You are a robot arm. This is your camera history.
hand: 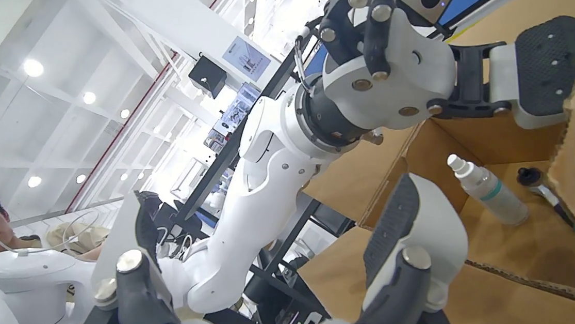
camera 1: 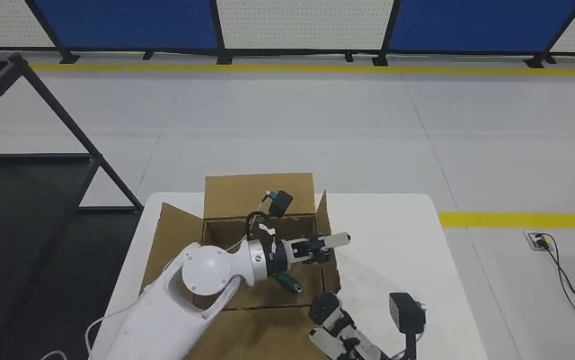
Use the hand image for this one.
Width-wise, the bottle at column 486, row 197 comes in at 39 mm.
